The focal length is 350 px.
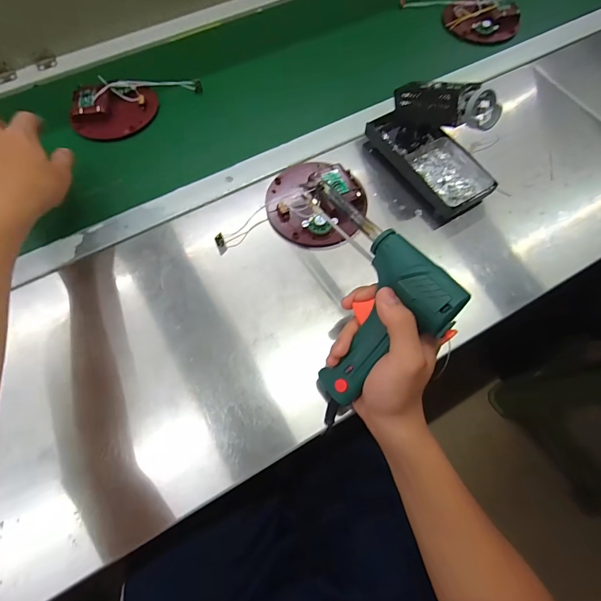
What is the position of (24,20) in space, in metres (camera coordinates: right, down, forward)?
(-0.617, -0.625, 0.780)

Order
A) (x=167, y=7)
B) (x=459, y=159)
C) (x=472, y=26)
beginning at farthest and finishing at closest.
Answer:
1. (x=167, y=7)
2. (x=472, y=26)
3. (x=459, y=159)

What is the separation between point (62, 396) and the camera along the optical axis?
1.373ft

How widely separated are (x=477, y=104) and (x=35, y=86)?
2.071 ft

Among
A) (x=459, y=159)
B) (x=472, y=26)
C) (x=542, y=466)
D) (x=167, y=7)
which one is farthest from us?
(x=542, y=466)

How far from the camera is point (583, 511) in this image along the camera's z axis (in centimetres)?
96.7

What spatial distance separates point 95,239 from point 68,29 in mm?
784

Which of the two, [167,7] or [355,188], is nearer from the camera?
[355,188]

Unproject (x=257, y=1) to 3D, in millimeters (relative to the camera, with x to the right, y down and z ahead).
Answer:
(-76, -536, 626)

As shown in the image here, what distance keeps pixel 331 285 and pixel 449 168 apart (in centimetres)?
21.4

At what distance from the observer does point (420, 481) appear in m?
0.29

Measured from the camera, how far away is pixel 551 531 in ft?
3.46

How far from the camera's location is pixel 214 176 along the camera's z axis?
448mm

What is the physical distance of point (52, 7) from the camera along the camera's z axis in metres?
0.80

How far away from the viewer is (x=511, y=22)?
1.917ft

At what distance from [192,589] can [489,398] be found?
3.372 feet

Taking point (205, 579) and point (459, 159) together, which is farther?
point (459, 159)

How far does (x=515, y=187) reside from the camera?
0.46 m

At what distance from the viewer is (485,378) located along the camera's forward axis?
1099 millimetres

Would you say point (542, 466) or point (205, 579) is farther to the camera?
point (542, 466)

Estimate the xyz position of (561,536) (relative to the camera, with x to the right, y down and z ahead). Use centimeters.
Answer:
(77.7, 70.1, 103.9)

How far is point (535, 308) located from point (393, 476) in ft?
2.49

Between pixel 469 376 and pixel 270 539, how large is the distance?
36.61 inches
